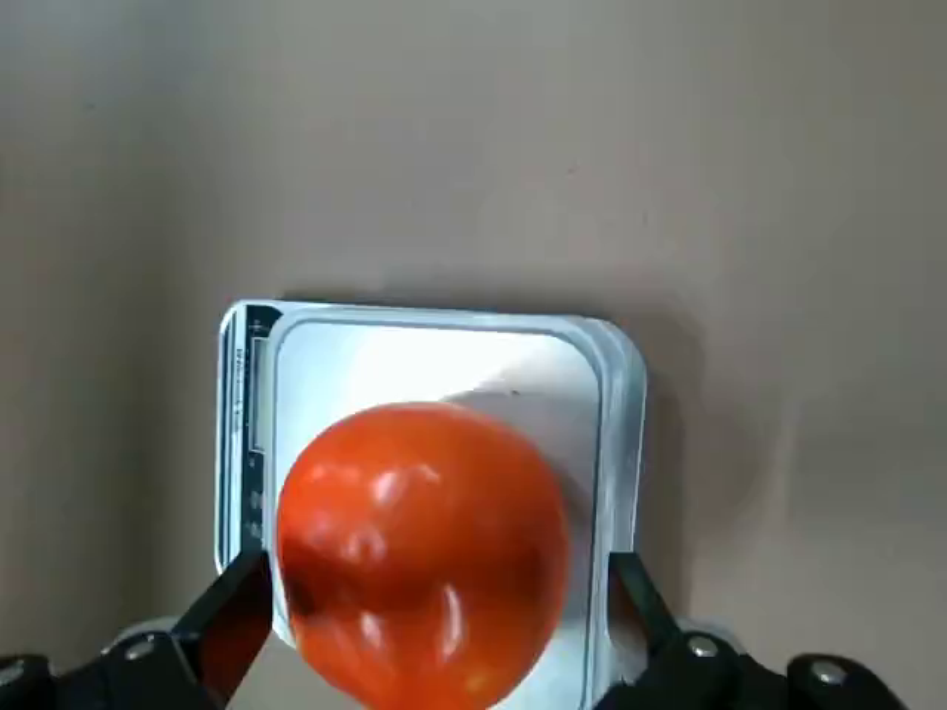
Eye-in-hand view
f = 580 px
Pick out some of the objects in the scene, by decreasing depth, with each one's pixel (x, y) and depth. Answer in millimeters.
silver digital scale: [576, 386]; 180 mm
red tomato: [423, 548]; 136 mm

